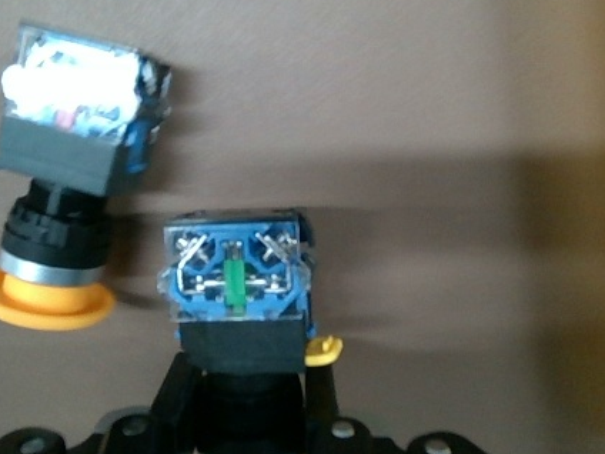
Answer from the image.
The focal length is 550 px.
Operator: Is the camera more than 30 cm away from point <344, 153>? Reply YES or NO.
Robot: NO
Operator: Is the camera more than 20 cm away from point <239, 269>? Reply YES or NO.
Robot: NO
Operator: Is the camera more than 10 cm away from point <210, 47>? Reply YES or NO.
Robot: YES
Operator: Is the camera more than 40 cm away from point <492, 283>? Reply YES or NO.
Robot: NO
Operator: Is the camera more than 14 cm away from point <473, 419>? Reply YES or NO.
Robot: YES
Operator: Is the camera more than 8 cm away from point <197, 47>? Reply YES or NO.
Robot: YES
